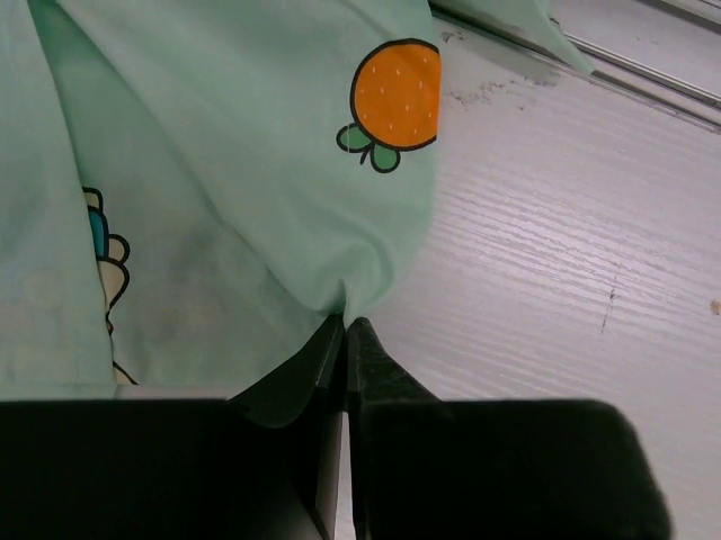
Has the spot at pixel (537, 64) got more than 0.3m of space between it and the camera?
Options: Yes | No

No

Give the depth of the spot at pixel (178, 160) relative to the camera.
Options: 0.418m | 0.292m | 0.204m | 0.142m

0.142m

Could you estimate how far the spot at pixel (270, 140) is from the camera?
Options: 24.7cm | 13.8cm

13.8cm

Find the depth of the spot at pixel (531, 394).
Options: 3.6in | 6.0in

6.0in

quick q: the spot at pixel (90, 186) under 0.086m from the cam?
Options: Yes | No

No

